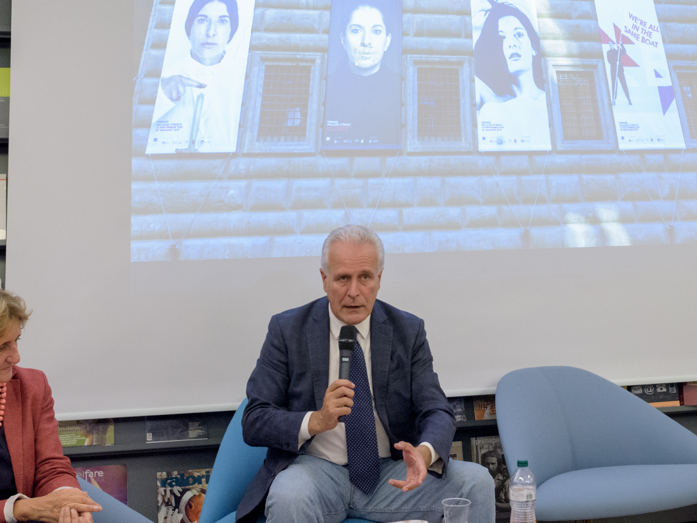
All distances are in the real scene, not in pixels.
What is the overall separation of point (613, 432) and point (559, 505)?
2.09ft

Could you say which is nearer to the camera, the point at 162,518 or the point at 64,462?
the point at 64,462

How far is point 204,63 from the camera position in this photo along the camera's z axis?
3.05m

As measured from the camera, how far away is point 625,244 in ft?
11.1

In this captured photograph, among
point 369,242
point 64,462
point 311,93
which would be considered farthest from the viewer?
point 311,93

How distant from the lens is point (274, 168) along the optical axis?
10.1 feet

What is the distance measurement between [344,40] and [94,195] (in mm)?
1121

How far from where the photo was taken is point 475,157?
3.25 m

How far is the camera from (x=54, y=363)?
2.86 metres

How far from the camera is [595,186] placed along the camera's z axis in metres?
3.36

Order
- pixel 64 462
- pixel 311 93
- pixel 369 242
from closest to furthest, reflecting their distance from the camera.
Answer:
pixel 64 462 → pixel 369 242 → pixel 311 93

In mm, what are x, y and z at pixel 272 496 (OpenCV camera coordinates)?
(-212, 657, 2216)

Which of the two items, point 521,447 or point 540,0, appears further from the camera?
point 540,0

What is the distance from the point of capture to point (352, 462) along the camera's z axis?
2.43m

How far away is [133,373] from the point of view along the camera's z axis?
2.93 metres

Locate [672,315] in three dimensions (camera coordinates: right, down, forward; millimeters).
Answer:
(1395, 235, 3440)

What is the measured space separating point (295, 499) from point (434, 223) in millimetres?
1382

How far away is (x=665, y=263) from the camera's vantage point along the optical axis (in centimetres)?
343

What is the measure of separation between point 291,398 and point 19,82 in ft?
4.87

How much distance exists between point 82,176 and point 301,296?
909 millimetres

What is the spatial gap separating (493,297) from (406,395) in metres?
0.82

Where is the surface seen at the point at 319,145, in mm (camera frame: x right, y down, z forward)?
(-112, -446, 3117)

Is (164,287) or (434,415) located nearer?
(434,415)
